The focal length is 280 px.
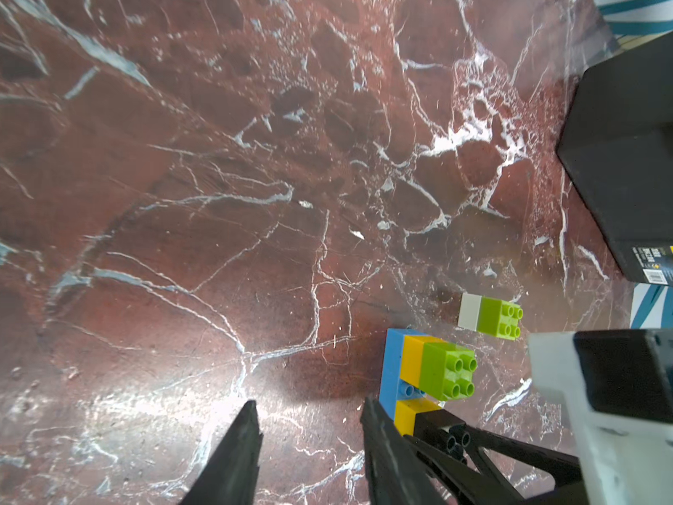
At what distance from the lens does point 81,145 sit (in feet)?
0.423

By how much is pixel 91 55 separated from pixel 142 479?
0.213 meters

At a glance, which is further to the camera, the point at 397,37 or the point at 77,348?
the point at 397,37

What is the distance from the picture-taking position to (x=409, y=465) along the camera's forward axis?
0.222 ft

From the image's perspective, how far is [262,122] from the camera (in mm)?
180

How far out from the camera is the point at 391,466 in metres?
0.067

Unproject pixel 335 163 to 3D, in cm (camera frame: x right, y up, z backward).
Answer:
(-0.2, 6.2, -21.2)

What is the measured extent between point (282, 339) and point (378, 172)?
0.144 m

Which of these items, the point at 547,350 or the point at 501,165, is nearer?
the point at 547,350

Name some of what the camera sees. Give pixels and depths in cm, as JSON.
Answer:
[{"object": "long light-blue brick", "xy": [391, 376], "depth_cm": 23.8}, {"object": "yellow brick", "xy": [412, 357], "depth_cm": 22.7}]

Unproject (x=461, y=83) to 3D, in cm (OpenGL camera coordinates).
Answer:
(12.0, 15.4, -28.7)

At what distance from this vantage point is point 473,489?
0.164 meters

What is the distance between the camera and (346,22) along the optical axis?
0.213m

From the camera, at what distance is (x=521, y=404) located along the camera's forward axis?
0.371 metres

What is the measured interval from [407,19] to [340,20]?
72mm

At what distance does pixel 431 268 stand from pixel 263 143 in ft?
0.601

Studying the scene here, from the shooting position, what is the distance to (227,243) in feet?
0.558

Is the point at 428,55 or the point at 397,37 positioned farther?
the point at 428,55
